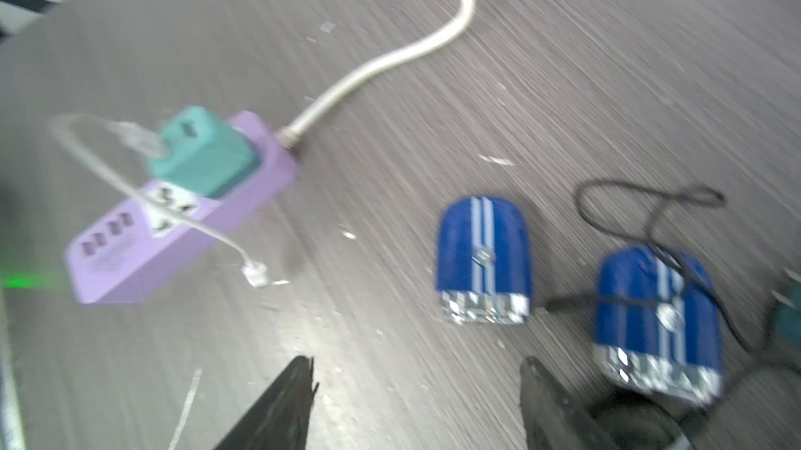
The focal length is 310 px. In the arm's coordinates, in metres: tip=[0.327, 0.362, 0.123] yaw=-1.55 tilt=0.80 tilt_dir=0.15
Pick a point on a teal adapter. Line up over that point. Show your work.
Teal adapter: pixel (213, 159)
Spot straight below the gripper: (451, 339)
Offset right in the picture: about -0.131 m
Offset up in the picture: about 0.093 m
Picture right, in the arm's axes = (cos(yaw), sin(yaw)) = (cos(-1.55), sin(-1.55)) = (0.021, -1.000)
Picture up, in the arm's axes = (-sin(yaw), cos(yaw)) = (1.000, 0.021)
Move = offset right * picture right + offset up * picture up = -0.131 * (0.021, -1.000) + 0.093 * (1.000, 0.021) = (0.090, 0.133) m
New position = tip + move = (0.327, 0.362) + (0.090, 0.133) = (0.417, 0.495) m
Distance to move = sqrt(0.090^2 + 0.133^2) = 0.161 m
Lined up already (within 0.02 m)? 0.161 >= 0.02, so no
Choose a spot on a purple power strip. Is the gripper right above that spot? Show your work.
Purple power strip: pixel (124, 254)
Spot straight below the gripper: (451, 339)
Offset right in the picture: about -0.216 m
Offset up in the picture: about 0.048 m
Picture right, in the arm's axes = (cos(yaw), sin(yaw)) = (cos(-1.55), sin(-1.55)) = (0.021, -1.000)
Picture up, in the arm's axes = (-sin(yaw), cos(yaw)) = (1.000, 0.021)
Move = offset right * picture right + offset up * picture up = -0.216 * (0.021, -1.000) + 0.048 * (1.000, 0.021) = (0.043, 0.217) m
New position = tip + move = (0.327, 0.362) + (0.043, 0.217) = (0.370, 0.579) m
Distance to move = sqrt(0.043^2 + 0.217^2) = 0.221 m
Lined up (within 0.02 m)? 0.221 >= 0.02, so no
